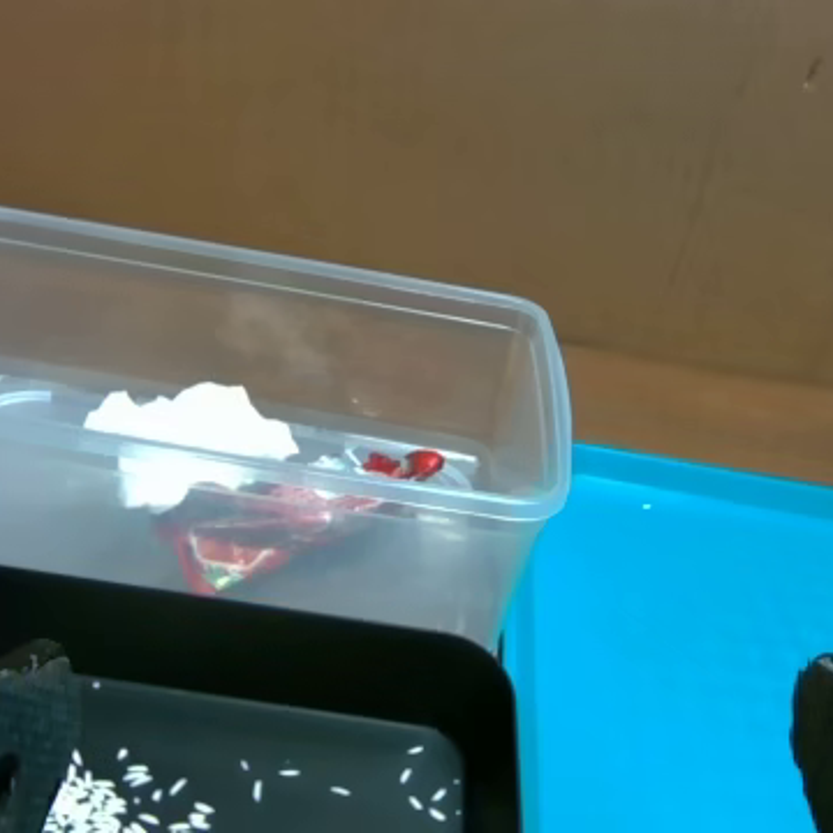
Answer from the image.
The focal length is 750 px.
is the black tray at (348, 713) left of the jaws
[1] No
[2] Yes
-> 2
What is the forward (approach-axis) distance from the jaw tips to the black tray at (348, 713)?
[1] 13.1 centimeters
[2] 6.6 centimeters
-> 1
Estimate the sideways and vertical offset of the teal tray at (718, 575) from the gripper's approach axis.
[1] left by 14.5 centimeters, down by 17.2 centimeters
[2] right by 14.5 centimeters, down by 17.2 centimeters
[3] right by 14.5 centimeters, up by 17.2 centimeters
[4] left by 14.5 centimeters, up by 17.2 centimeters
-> 2
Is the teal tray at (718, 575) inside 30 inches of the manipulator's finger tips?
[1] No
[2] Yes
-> 2
